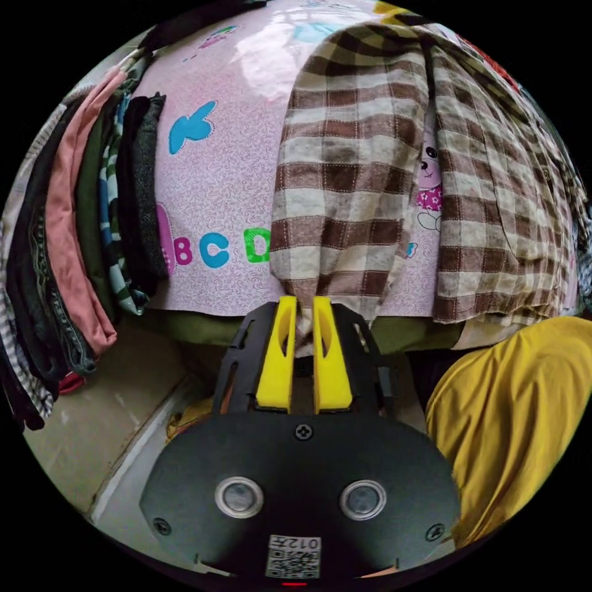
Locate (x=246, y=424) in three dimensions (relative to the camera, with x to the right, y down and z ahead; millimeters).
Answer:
(-17, 40, 47)

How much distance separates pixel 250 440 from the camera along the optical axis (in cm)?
4.3

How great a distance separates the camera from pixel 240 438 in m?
0.04

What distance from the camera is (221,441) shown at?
42 mm

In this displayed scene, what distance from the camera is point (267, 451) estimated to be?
0.04m

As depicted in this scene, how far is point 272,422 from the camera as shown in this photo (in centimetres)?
4.9

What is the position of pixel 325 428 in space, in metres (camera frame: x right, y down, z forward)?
(0.009, 0.041, 0.047)

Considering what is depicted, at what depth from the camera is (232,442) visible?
0.137 feet

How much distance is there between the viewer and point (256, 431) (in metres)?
0.05

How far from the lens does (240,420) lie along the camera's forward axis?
0.05 meters

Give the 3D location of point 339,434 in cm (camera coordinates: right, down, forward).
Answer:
(1.3, 4.2, 4.5)

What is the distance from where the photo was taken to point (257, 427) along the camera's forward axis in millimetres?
47
